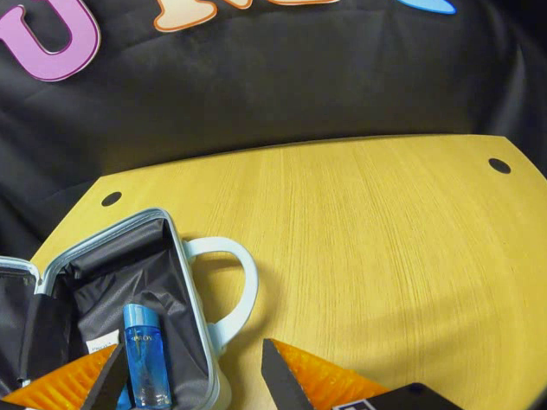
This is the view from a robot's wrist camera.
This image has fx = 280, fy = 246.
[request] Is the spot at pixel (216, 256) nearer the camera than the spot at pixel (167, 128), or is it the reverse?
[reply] the spot at pixel (216, 256)
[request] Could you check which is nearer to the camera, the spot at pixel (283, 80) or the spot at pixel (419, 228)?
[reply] the spot at pixel (419, 228)
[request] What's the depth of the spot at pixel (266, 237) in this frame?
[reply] approx. 41.8 cm
